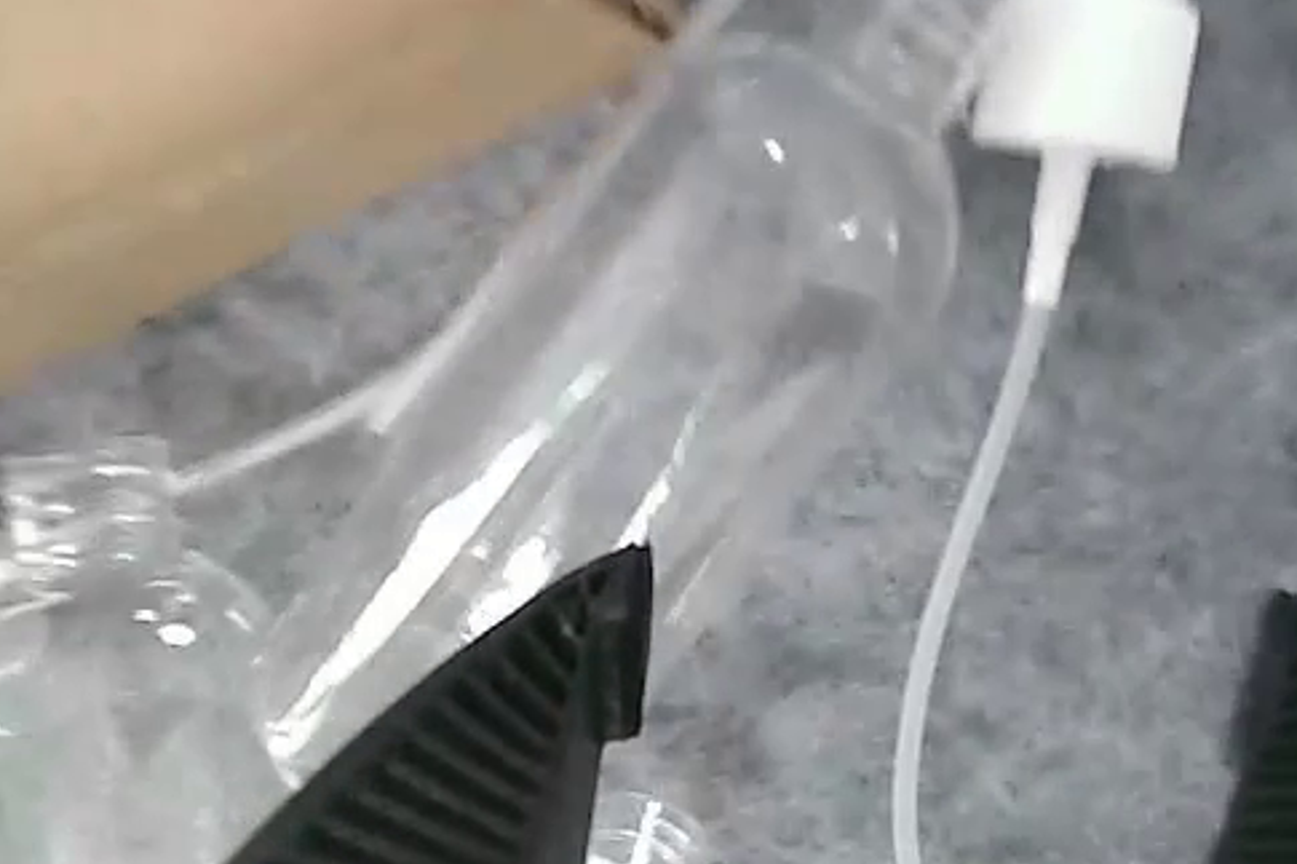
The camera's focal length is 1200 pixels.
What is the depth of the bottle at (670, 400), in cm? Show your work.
Real span ≈ 5.0 cm
Edge pixels: (494, 272), (794, 491)
Span in the image = √((794 - 494)² + (491 - 272)²) = 371 px
Distance from the camera = focal length × real span / span in the image = 1200 × 5.0 / 371 = 16.2 cm
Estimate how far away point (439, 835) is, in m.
0.091
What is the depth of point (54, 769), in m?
0.184
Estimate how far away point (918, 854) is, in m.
0.168
